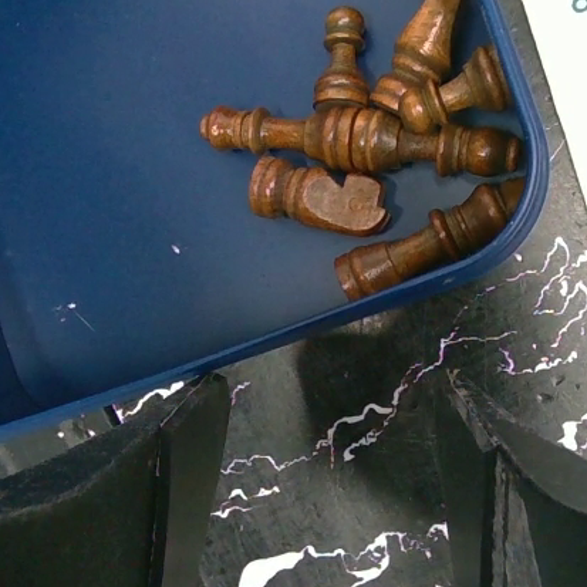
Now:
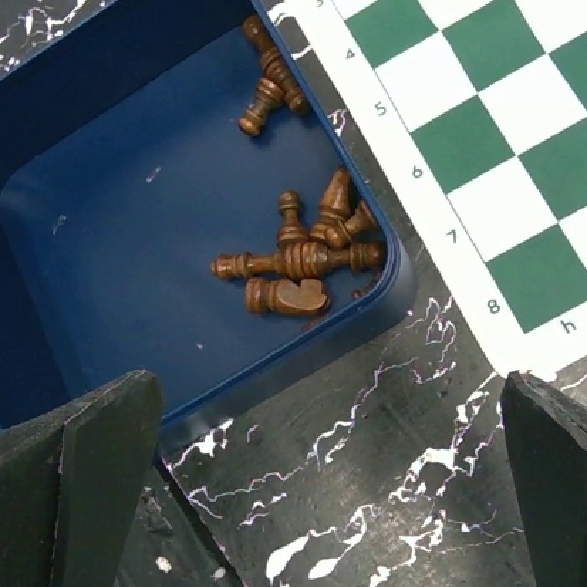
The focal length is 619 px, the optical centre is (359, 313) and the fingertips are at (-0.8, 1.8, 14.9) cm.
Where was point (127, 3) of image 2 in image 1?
out of view
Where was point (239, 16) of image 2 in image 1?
out of view
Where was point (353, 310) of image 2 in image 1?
[435, 284]
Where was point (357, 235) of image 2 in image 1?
[458, 113]
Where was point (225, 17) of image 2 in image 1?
out of view
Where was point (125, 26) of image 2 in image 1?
out of view
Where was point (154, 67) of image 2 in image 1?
out of view
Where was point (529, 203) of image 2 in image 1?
out of view
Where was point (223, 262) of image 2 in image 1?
[221, 122]
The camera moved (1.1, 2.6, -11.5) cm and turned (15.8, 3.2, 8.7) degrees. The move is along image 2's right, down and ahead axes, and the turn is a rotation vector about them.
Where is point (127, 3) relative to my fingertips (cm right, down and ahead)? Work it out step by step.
Match in image 1: out of view, so can't triangulate
Estimated depth ≈ 27.9 cm
Right of the camera ≈ -10.6 cm
Down from the camera ≈ -14.1 cm
From the fingertips = (right, down, depth) - fingertips = (-10.6, -14.1, 27.9) - (-0.8, 1.8, 14.9) = (-9.8, -15.9, 13.0) cm
If I closed now, would that point be between the fingertips? no
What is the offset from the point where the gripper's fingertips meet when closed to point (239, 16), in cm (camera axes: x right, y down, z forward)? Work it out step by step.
Match in image 1: out of view, so can't triangulate
Estimated depth ≈ 31.7 cm
Right of the camera ≈ -6.2 cm
Down from the camera ≈ -15.4 cm
From the fingertips = (right, down, depth) - fingertips = (-6.2, -15.4, 31.7) - (-0.8, 1.8, 14.9) = (-5.4, -17.2, 16.8) cm
If I closed now, would that point be between the fingertips? no
